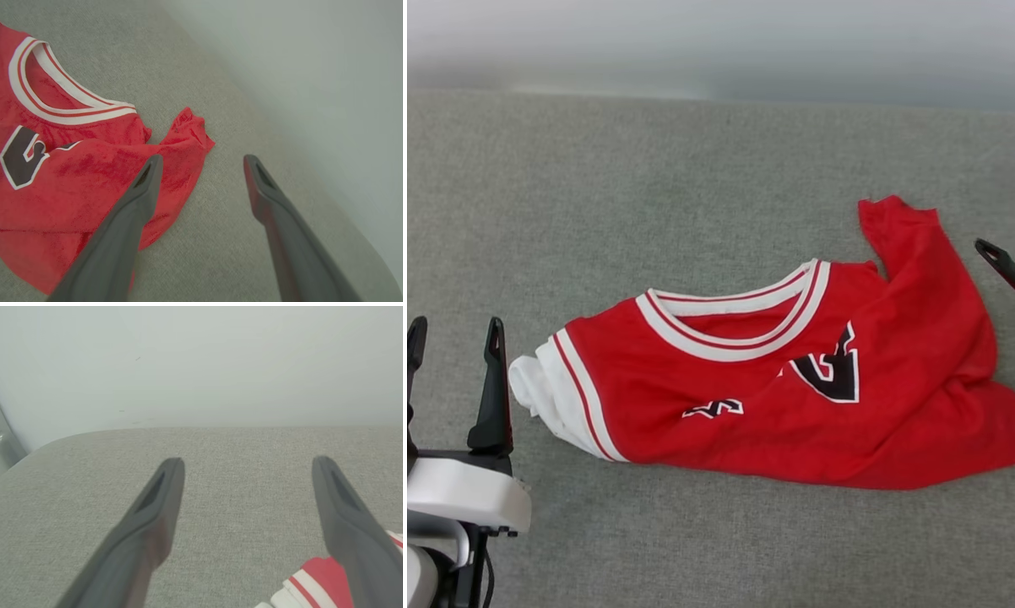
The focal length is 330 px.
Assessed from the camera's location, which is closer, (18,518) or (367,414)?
(18,518)

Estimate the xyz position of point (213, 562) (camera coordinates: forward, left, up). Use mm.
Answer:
(254, -10, -82)

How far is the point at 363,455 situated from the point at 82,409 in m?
0.60

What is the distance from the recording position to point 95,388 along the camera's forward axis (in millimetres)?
699

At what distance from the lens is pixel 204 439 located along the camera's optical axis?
1.406 ft

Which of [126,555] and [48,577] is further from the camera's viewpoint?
[48,577]

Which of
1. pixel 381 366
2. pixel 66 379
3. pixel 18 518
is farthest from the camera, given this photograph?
pixel 66 379

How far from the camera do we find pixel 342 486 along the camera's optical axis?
0.279 feet

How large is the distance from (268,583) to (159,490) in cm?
17.2

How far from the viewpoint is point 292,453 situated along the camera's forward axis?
36.6 centimetres

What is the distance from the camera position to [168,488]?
9.2 centimetres

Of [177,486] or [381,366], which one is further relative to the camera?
[381,366]

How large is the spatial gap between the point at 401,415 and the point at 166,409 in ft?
1.55

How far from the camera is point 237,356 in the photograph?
0.58 metres

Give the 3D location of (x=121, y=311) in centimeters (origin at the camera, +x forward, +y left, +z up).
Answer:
(59.3, 14.1, 26.0)

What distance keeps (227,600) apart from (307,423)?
0.47 metres

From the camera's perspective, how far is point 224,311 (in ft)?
1.79

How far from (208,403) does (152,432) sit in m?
0.21

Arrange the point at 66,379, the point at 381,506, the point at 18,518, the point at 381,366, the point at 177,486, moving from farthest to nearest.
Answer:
the point at 66,379 > the point at 381,366 > the point at 18,518 > the point at 381,506 > the point at 177,486

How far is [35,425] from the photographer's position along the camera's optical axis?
0.79 metres

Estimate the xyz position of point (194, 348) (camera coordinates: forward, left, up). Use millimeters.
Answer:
(598, 13, 201)

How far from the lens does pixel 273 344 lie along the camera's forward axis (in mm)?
556

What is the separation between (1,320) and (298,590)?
720mm
